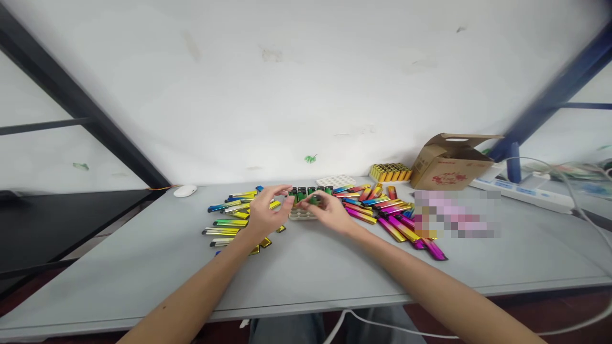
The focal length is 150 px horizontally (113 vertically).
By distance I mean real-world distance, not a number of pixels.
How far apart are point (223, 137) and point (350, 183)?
0.475 m

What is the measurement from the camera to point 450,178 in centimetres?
43.1

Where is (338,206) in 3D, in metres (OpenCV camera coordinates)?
(0.055, 0.086, 0.289)

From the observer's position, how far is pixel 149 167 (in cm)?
47.4

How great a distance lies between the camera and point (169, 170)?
53.6 cm

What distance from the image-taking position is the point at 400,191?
47.2 cm

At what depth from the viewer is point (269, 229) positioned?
0.261 meters

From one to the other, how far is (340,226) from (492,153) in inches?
26.50

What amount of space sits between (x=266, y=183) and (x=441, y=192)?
62.3cm

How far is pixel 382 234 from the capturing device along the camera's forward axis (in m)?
0.329

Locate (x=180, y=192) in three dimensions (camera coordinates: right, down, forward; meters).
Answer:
(-0.401, 0.082, 0.474)

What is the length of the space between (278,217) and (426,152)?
468 mm

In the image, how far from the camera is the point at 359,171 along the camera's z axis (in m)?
0.549

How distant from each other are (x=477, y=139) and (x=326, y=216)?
49.6 centimetres

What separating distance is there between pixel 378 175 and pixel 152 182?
752 millimetres

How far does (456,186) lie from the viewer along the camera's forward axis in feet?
1.482

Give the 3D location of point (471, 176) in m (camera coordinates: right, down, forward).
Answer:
(0.438, 0.014, 0.412)

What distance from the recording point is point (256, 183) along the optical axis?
20.93 inches
